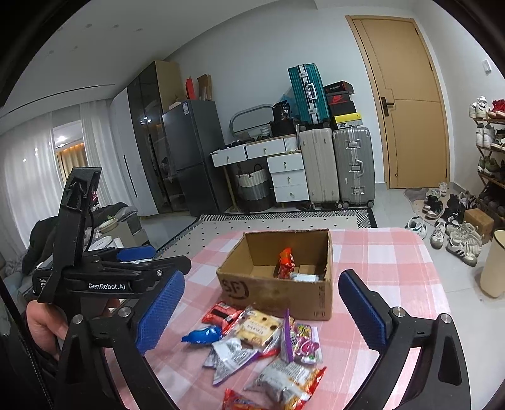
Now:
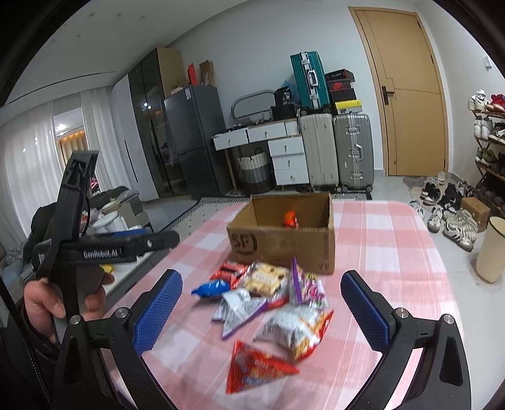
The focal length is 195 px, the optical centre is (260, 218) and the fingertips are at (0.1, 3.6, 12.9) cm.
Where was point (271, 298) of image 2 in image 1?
[263, 349]
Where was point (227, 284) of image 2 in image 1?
[218, 330]
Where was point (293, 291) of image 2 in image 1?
[284, 347]
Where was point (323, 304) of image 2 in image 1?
[317, 356]
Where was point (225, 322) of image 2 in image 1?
[216, 371]
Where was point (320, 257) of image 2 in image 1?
[315, 305]
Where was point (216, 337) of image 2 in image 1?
[207, 383]
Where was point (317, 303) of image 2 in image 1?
[310, 356]
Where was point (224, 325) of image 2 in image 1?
[214, 374]
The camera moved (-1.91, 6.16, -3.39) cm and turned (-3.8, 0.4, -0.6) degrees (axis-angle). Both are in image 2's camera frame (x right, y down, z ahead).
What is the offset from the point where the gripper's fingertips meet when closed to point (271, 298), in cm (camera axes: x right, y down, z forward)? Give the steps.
Same point in image 1: (263, 349)
Lens distortion: too large to triangulate
Depth ≈ 32.2 cm
Right of the camera ≈ 1.9 cm
Down from the camera ≈ 14.2 cm
Offset = (right, down, depth) − fingertips = (1.9, 14.2, 32.2) − (0.1, 3.6, 12.9) = (1.8, 10.6, 19.3) cm
Between the fingers? no
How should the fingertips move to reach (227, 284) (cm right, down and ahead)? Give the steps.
Same point in image 1: (218, 330)
Lens distortion: too large to triangulate
Depth ≈ 35.1 cm
Right of the camera ≈ -6.5 cm
Down from the camera ≈ 12.7 cm
Offset = (right, down, depth) − fingertips = (-6.5, 12.7, 35.1) − (0.1, 3.6, 12.9) = (-6.6, 9.1, 22.2) cm
Between the fingers? no
